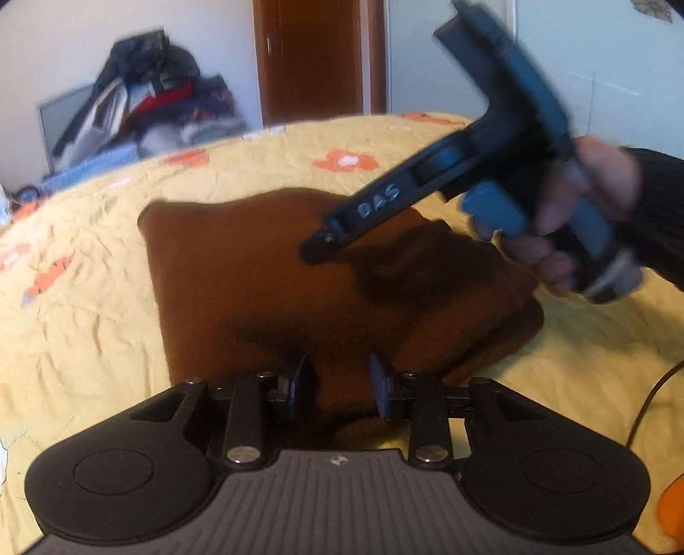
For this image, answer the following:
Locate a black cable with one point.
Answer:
[650, 396]

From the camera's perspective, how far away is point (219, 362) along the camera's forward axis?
12.8 centimetres

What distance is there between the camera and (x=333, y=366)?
5.19 inches

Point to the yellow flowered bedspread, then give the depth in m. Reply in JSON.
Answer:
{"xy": [85, 308], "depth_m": 0.209}

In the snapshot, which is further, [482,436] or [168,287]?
[168,287]

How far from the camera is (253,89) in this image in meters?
2.05

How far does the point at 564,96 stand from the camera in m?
0.61

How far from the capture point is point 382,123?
2.212ft

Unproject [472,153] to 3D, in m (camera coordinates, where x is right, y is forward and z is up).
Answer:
(0.056, 0.120, 0.056)

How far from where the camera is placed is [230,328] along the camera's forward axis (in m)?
0.14

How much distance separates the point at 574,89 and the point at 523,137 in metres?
0.87

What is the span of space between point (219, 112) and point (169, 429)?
216.3 centimetres

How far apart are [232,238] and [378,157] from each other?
0.32 m

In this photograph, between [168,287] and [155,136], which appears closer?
[168,287]

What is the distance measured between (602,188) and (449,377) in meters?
0.12

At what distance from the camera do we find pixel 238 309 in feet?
0.49

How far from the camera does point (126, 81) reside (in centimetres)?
123.0

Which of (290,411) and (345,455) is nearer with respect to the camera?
(345,455)

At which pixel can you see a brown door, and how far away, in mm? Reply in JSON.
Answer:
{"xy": [311, 60], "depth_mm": 2106}

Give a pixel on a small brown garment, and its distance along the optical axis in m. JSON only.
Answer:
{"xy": [265, 273], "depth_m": 0.173}

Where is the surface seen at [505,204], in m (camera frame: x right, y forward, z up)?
(0.078, 0.132, 0.038)
